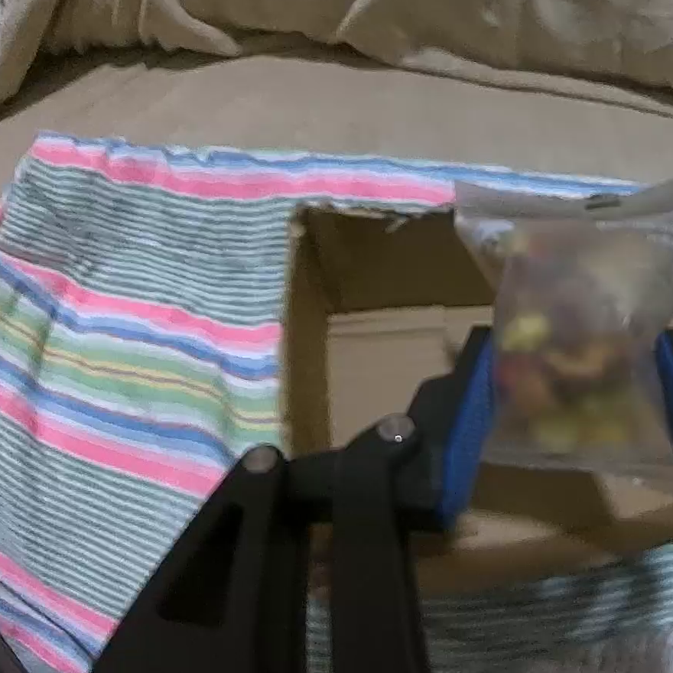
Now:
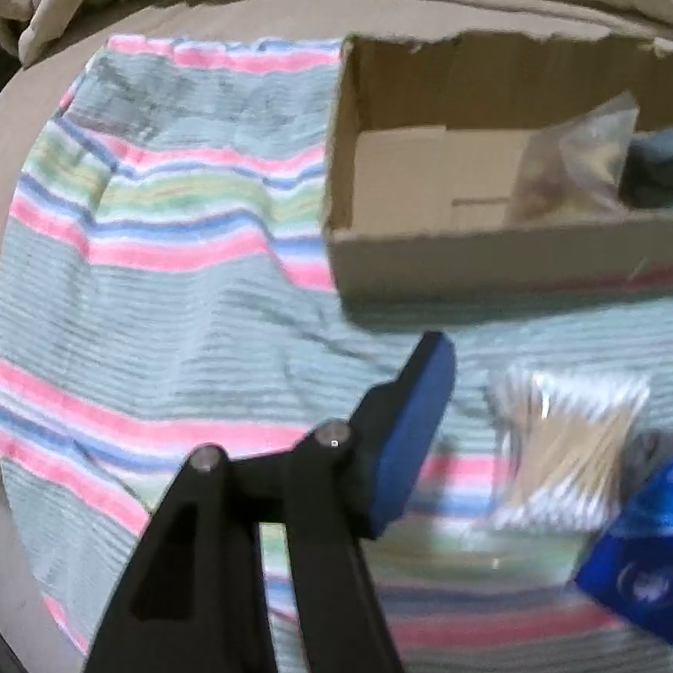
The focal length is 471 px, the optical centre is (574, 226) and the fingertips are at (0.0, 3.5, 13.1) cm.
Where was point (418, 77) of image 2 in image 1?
[402, 250]
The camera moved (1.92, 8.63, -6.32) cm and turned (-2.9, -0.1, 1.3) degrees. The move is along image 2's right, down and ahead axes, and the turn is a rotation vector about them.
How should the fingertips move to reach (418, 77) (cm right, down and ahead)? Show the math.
Same point in image 1: (402, 250)
Lens distortion: too large to triangulate
Depth: about 23.9 cm
Right of the camera: about -8.6 cm
Down from the camera: about -8.1 cm
Offset = (right, down, depth) - fingertips = (-8.6, -8.1, 23.9) - (0.0, 3.5, 13.1) = (-8.6, -11.6, 10.8) cm
Is that point where the fingertips would close? no
